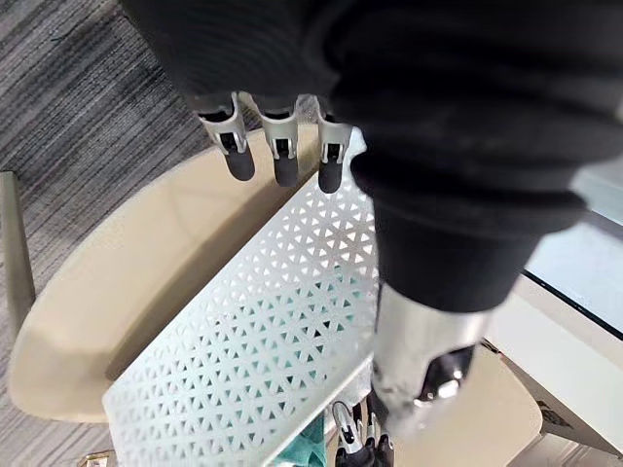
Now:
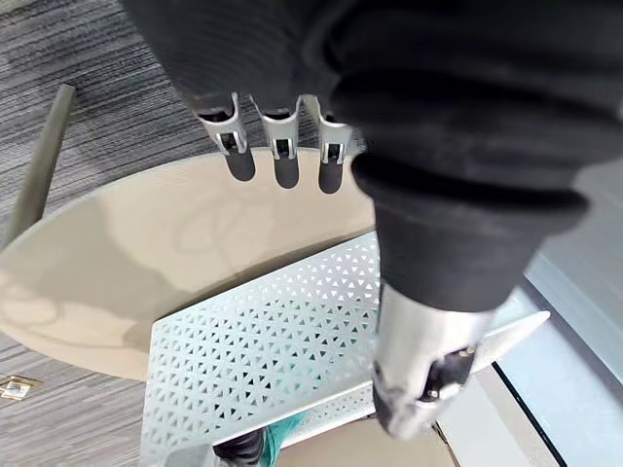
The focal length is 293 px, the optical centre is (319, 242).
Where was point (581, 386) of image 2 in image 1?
[595, 249]
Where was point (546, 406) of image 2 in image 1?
[569, 279]
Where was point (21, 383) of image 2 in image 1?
[99, 458]
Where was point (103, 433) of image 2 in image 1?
out of view
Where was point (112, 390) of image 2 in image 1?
hidden
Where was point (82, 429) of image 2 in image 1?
out of view
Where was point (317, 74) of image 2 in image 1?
on the gripper
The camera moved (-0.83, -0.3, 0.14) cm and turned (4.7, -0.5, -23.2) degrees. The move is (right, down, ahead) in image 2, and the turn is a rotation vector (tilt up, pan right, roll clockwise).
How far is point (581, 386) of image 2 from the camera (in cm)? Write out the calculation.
Match in image 1: (595, 249)
Lens distortion: small
Corrected for the turn = (595, 249) rotated by (-4.7, 0.5, 23.2) degrees = (575, 385)
Disparity in x = 575 − 581 = -6 px, too small to triangulate
Depth ≈ 38.2 cm
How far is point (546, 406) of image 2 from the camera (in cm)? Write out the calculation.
Match in image 1: (569, 279)
Lens distortion: small
Corrected for the turn = (569, 279) rotated by (-4.7, 0.5, 23.2) degrees = (539, 404)
Disparity in x = 539 − 546 = -7 px, too small to triangulate
Depth ≈ 37.9 cm
